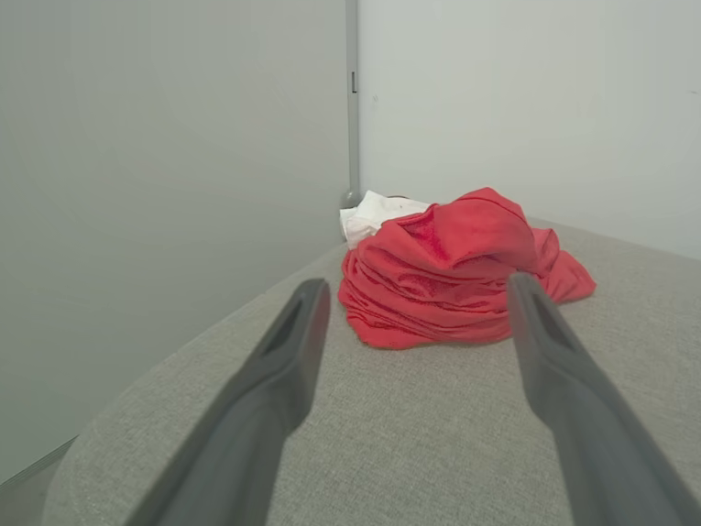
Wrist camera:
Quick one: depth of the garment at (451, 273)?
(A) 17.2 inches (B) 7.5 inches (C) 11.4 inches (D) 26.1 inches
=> C
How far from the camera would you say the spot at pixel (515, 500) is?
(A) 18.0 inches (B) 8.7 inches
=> B
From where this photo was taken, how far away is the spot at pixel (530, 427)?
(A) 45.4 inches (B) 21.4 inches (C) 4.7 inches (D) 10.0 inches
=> D
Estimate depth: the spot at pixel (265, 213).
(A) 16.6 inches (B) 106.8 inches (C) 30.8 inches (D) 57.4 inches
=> C
